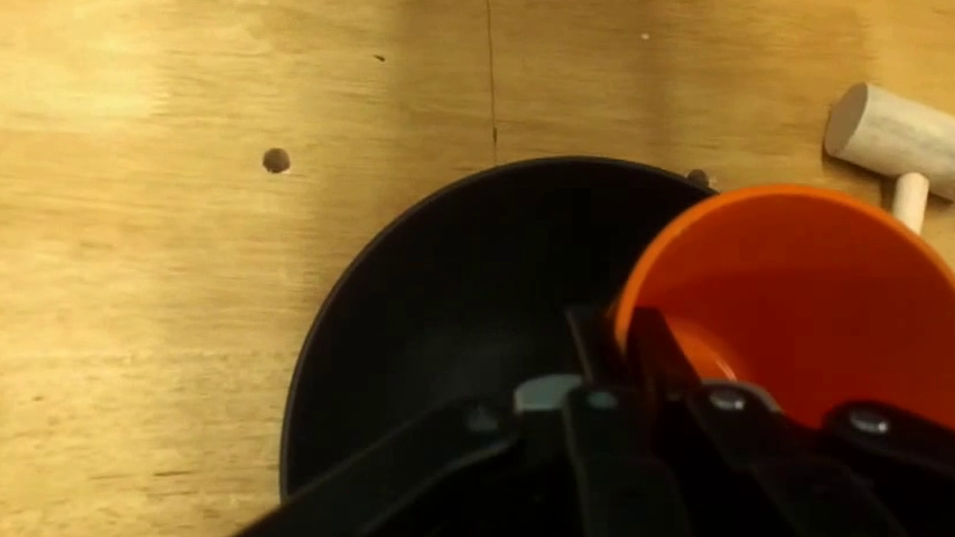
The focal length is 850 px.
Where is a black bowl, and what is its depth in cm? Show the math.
Position in the image: (438, 327)
Edges: (294, 372), (711, 192)
Apparent size = sqrt((711 - 294)^2 + (372 - 192)^2) = 454 px
Actual size ≈ 13.3 cm
Distance = focal length * actual size / apparent size = 850 * 13.3 / 454 = 24.9 cm
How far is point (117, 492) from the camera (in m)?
0.261
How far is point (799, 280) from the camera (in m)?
0.208
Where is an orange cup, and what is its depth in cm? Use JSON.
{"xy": [814, 304], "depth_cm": 21.1}
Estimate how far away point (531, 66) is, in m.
0.334
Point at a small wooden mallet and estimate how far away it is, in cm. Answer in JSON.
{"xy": [942, 157], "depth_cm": 32.4}
